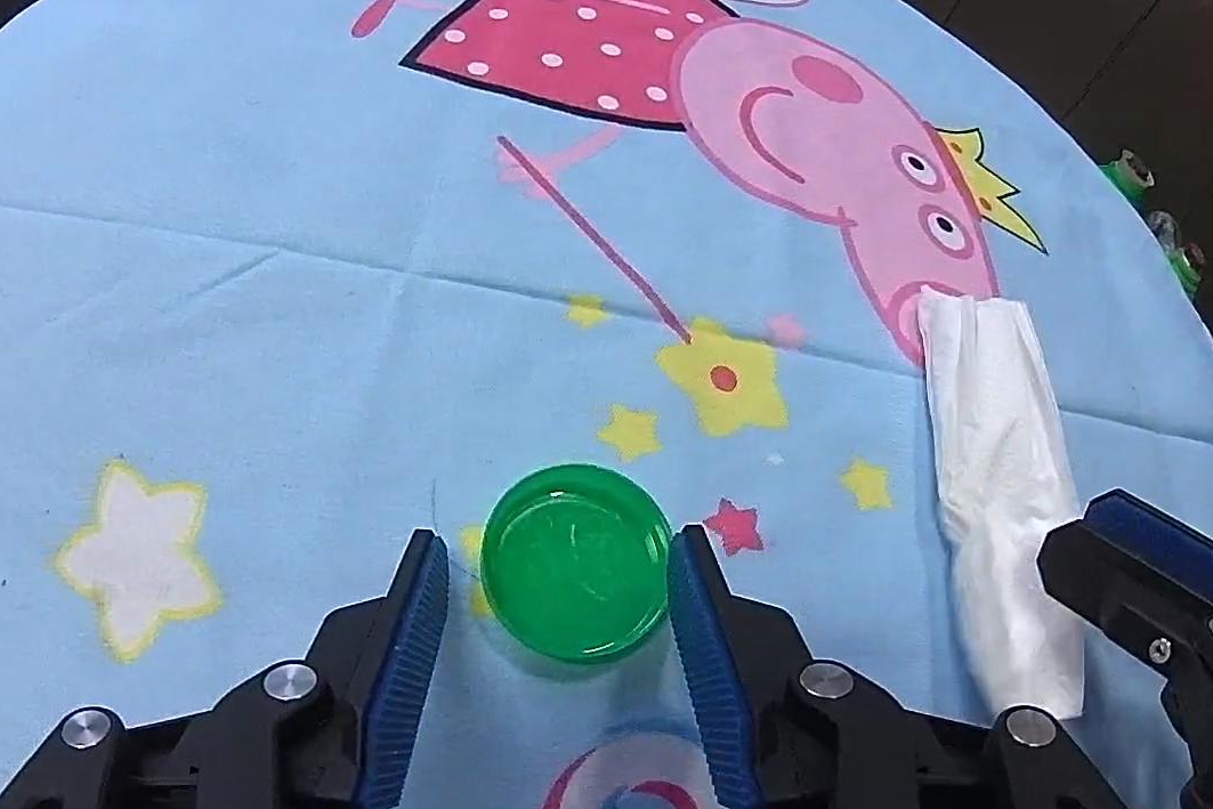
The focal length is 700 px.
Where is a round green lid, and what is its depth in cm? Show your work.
Pixel: (577, 577)
Edge pixels: (568, 662), (579, 463)
Size in the image = √((579 - 568)² + (662 - 463)²) = 199 px
Actual size ≈ 3.8 cm
Distance from the camera = focal length · actual size / size in the image = 700 · 3.8 / 199 = 13.4 cm
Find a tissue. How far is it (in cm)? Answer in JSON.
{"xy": [1001, 462], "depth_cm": 14.7}
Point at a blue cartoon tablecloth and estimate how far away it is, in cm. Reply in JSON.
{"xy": [179, 257], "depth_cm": 14.9}
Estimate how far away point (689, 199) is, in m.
0.18
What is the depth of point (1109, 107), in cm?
91.1
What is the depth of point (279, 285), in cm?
15.1
